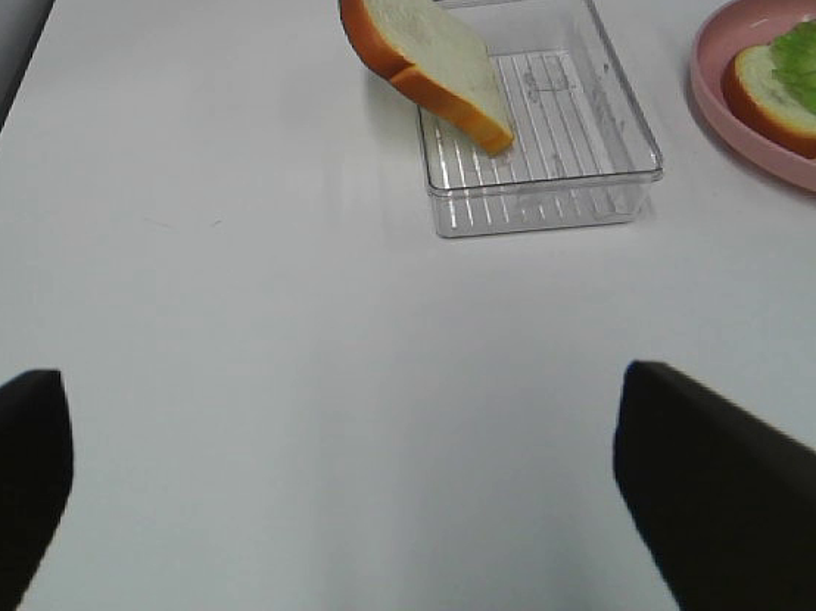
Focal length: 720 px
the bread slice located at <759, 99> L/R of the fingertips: Right.
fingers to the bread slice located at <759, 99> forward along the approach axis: 0.356m.
